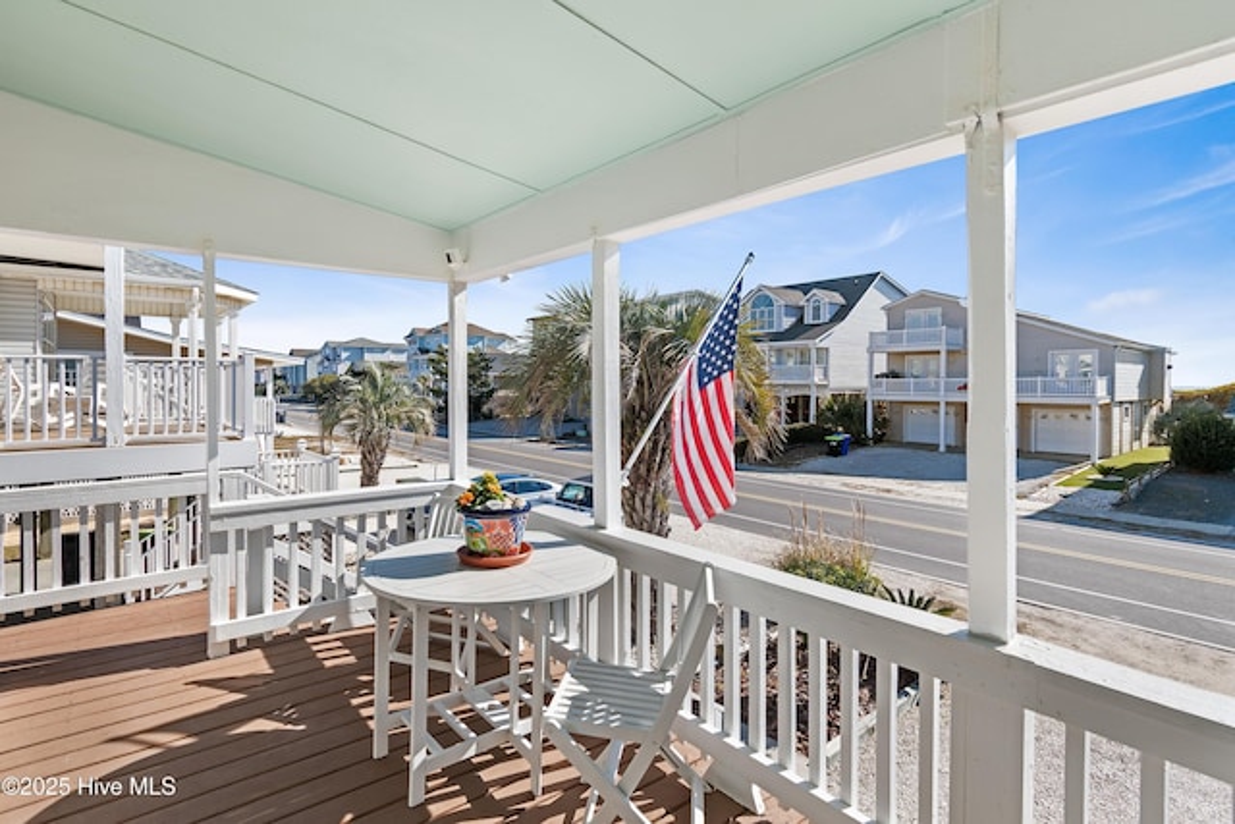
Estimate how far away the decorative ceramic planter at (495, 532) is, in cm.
257.8
